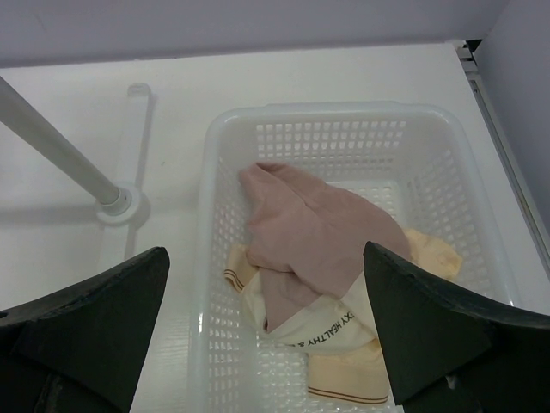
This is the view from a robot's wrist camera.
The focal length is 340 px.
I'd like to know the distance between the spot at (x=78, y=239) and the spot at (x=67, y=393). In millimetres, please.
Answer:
377 millimetres.
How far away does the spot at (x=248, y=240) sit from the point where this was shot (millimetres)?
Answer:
391 millimetres.
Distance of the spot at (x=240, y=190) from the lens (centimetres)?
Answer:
38.9 centimetres.
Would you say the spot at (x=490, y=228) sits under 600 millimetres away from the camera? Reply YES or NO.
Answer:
YES.
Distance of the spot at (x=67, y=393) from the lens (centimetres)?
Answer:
7.8 centimetres.
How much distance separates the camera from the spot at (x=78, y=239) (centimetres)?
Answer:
40.4 centimetres.
